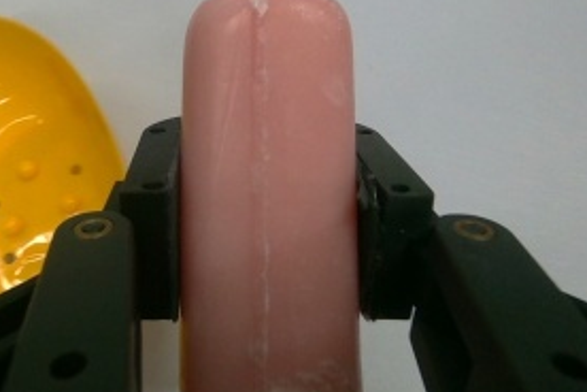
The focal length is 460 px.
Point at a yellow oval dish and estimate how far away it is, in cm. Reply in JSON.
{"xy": [1, 160], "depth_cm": 16.7}
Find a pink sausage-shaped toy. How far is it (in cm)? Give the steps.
Pixel: (269, 286)
Endpoints: (181, 203), (354, 203)
Apparent size = 354 - 181 = 173 px
Real size ~ 3.0 cm
Distance from the camera = focal length * real size / apparent size = 460 * 3.0 / 173 = 8.0 cm
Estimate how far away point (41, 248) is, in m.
0.164
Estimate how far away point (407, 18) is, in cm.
22.4
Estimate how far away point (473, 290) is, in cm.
6.2
